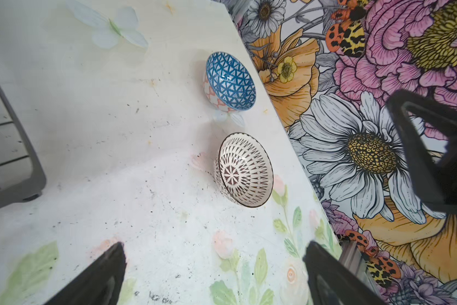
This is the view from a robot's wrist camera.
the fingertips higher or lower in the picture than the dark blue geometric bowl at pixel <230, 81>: Lower
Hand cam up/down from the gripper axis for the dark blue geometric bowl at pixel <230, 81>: Up
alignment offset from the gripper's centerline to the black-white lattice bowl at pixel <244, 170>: Right: 5 centimeters and down: 10 centimeters
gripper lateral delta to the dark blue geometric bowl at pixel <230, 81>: Right: 3 centimeters
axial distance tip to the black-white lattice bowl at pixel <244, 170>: 23 centimeters
